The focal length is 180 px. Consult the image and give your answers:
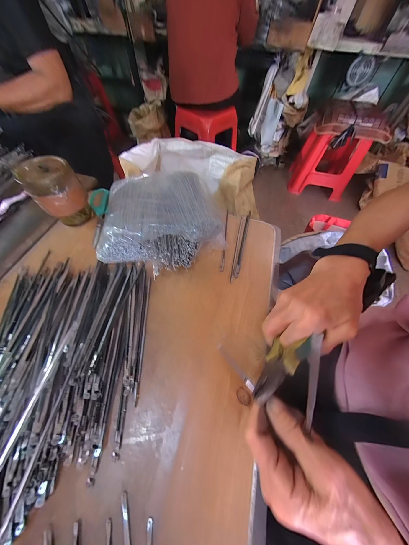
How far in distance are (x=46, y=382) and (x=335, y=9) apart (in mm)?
2011

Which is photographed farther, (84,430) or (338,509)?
(84,430)

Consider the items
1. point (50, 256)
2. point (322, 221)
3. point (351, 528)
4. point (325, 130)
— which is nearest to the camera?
point (351, 528)

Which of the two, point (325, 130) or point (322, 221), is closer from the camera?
point (322, 221)

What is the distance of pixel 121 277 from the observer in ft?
1.045

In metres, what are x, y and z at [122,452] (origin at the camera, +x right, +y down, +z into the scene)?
(-0.095, 0.209, 0.205)

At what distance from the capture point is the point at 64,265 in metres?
0.323

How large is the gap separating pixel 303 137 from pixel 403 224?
1.881 m

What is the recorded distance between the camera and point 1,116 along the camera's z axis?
518mm

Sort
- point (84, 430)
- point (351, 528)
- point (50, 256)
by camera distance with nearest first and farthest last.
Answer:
point (351, 528) < point (84, 430) < point (50, 256)

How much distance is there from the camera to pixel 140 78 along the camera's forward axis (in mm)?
1467

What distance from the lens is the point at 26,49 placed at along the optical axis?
0.476 meters

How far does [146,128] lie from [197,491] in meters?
1.671

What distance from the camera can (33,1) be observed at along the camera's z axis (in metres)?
0.451

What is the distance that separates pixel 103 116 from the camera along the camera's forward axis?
160.1cm

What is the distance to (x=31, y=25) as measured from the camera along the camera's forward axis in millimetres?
451

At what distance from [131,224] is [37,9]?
2.297 feet

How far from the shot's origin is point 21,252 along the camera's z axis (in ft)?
1.129

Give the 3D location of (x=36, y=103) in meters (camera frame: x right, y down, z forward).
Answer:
(-0.496, -0.497, 0.521)

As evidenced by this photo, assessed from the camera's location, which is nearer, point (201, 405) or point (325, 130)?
point (201, 405)

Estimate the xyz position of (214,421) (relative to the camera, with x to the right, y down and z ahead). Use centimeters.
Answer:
(1.3, 18.7, 22.2)

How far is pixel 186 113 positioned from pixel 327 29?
2.886 feet

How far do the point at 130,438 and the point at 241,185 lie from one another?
0.482 meters
